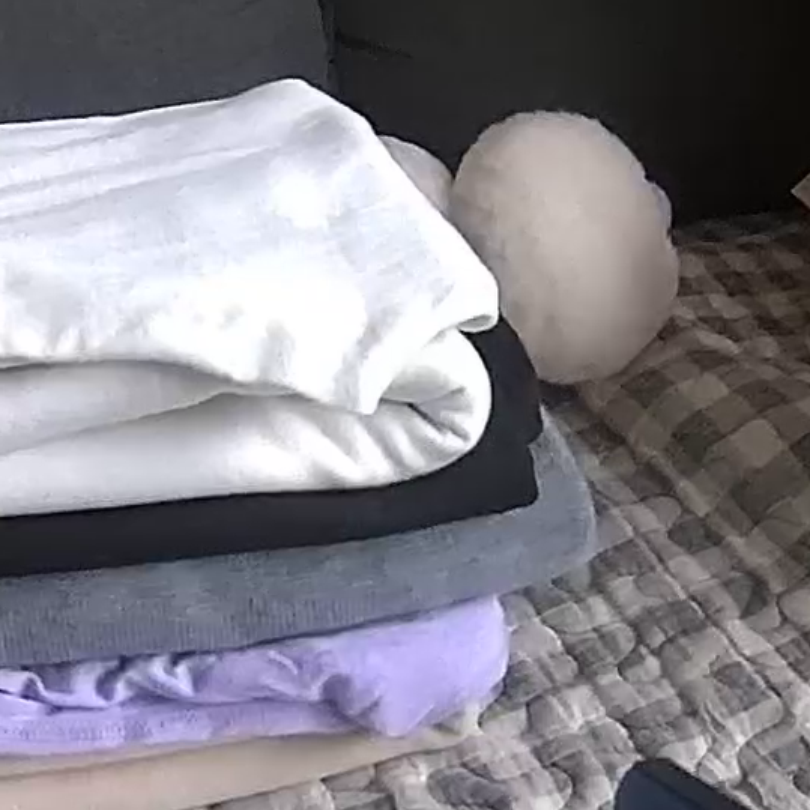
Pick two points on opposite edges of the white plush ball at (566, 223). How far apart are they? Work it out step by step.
Physical size: about 10.6 cm
Endpoints: (509, 118), (637, 353)
Apparent size = sqrt((637 - 509)^2 + (353 - 118)^2) = 268 px
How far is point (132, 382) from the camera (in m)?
0.242
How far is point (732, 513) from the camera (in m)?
0.380
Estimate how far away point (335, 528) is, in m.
0.275
